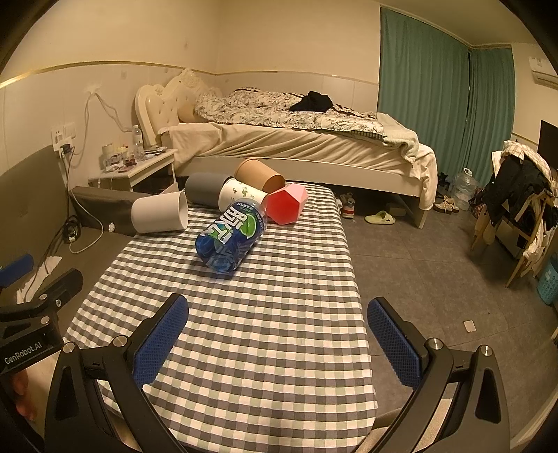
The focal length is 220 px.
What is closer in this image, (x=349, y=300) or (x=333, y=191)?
(x=349, y=300)

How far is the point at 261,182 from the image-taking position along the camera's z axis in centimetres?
42.0

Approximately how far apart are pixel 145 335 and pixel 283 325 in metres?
0.183

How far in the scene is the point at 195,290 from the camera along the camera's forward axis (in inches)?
10.39

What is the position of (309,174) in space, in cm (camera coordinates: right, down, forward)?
(18.9, -36.7, 127.4)

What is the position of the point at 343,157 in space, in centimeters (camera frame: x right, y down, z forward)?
(39.8, -47.0, 121.0)

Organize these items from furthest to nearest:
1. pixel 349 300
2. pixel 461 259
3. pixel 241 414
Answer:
pixel 461 259, pixel 349 300, pixel 241 414

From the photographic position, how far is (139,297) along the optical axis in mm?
238

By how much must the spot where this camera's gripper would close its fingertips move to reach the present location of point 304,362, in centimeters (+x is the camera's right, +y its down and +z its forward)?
(2.5, 9.3, 6.0)

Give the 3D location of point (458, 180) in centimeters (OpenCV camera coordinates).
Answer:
(208.4, -62.2, 178.2)

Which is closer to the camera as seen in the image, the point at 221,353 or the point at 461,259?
the point at 221,353

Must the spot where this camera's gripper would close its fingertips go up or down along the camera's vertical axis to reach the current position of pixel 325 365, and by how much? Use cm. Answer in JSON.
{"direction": "down", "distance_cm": 9.7}

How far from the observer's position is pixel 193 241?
34.7 cm

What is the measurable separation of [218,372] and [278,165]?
122.3 cm

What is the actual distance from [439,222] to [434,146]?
1.674m

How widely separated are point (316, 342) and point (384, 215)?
1448 mm

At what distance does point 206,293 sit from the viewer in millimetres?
261

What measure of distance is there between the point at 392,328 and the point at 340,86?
2873 millimetres

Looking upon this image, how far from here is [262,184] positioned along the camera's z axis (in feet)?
1.373

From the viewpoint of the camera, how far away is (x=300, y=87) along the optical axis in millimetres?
2204

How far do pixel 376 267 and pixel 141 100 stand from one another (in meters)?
1.820

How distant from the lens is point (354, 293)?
0.875 ft

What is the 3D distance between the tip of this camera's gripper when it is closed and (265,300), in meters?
0.137

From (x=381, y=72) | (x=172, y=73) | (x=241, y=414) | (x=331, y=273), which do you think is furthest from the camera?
(x=381, y=72)

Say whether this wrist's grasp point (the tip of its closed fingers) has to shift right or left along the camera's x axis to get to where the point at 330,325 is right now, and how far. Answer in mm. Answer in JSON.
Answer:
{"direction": "right", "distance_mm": 59}

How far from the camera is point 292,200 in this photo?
373 millimetres

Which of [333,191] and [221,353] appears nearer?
[221,353]
